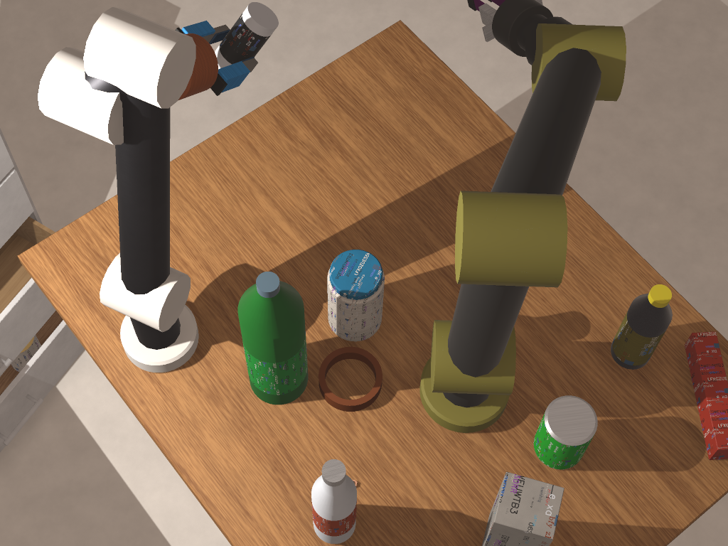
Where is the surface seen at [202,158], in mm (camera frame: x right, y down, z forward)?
(-267, -189, 1948)

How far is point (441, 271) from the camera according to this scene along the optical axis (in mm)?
1857

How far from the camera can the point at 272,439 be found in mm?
1721

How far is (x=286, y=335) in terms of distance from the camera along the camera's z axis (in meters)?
1.544

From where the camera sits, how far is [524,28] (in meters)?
1.646

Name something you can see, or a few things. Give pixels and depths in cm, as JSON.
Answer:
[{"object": "box", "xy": [709, 390], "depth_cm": 172.1}]

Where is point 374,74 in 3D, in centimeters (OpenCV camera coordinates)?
(1.8, -34.4, 203.6)

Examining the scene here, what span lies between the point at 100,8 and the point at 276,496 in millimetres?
1770

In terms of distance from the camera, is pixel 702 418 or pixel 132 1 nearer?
pixel 702 418

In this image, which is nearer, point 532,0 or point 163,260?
point 163,260

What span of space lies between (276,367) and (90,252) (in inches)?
16.74

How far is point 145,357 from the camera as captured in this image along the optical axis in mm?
1740

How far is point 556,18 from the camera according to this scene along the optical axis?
5.307ft

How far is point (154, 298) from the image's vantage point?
1601 mm

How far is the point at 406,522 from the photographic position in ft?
5.468

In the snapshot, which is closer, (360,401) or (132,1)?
(360,401)

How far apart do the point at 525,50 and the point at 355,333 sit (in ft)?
1.588

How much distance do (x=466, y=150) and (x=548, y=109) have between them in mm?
550
